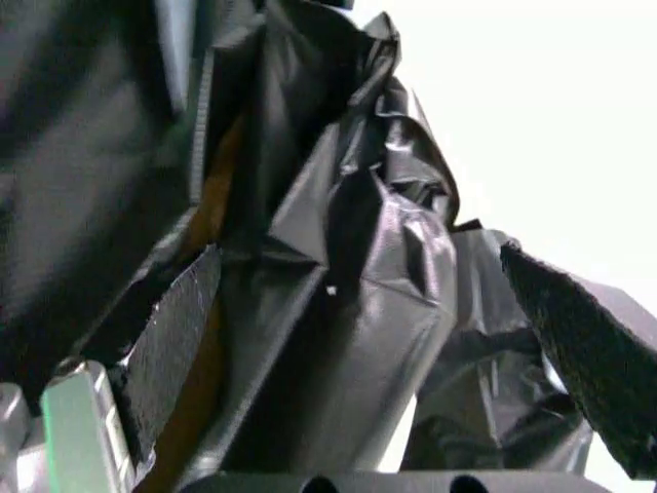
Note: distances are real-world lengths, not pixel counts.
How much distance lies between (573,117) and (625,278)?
185 millimetres

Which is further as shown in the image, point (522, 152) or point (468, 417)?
point (522, 152)

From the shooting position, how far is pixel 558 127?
1.580ft

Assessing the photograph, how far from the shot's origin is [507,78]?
20.51 inches

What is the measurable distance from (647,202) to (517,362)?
24.5 cm

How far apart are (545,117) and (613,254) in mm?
172

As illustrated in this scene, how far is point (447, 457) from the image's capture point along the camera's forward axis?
37.2 centimetres

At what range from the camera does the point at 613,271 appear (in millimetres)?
422

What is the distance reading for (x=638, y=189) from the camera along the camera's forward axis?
43.4 centimetres

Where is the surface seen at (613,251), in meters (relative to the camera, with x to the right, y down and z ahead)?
(0.381, 0.001, 0.427)

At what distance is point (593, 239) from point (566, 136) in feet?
0.396

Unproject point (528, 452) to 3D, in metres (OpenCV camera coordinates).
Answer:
(0.221, 0.163, 0.351)

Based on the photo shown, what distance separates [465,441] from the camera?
0.375m

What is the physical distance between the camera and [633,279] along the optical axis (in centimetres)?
41.3

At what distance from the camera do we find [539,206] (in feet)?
1.528

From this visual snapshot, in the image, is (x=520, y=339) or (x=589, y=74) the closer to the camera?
(x=520, y=339)

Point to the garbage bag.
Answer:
[339, 308]
